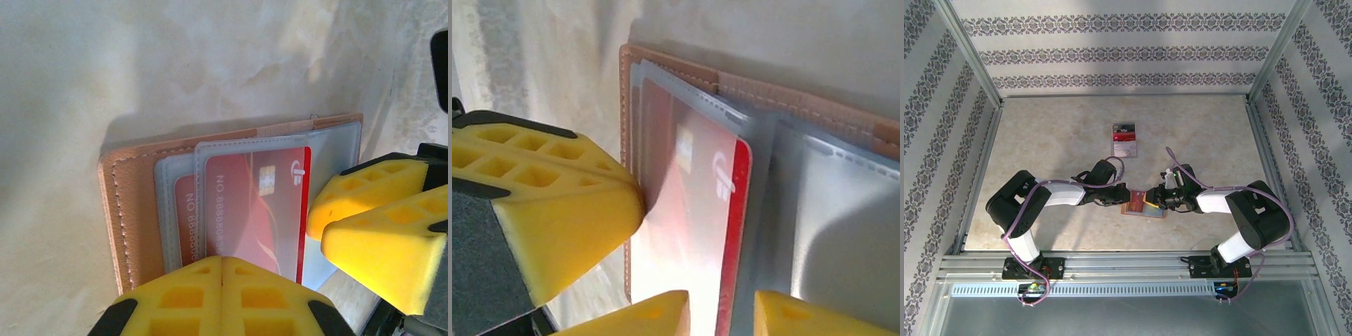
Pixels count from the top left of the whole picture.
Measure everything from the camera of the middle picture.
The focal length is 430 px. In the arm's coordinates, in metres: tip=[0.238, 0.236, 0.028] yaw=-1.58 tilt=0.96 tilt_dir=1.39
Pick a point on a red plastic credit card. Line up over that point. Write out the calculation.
Red plastic credit card: at (700, 200)
Spot straight below the gripper: (777, 286)
Offset right in the image: about -0.026 m
Offset up in the image: about 0.013 m
Image right, in the arm's axes = (cos(yaw), sin(yaw)) = (cos(-1.58), sin(-1.58)) = (-0.009, -1.000)
Image up, in the arm's axes = (-sin(yaw), cos(yaw)) = (1.000, -0.009)
Move = offset right * image right + offset up * image up = -0.026 * (-0.009, -1.000) + 0.013 * (1.000, -0.009) = (0.013, 0.026) m
New position = tip + move = (0.238, 0.236) + (0.013, 0.026) = (0.251, 0.262) m
Length of the move = sqrt(0.013^2 + 0.026^2) = 0.029 m
Lined up before the move (within 0.02 m)? 0.029 >= 0.02, so no
